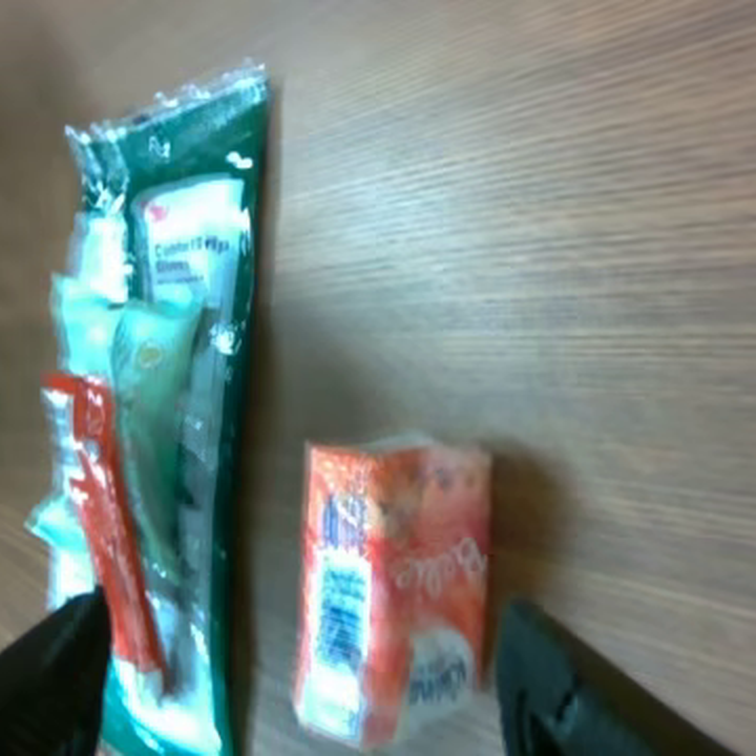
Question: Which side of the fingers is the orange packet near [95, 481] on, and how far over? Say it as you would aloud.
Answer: Eight centimetres left.

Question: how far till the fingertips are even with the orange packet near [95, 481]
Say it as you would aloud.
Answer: Fourteen centimetres.

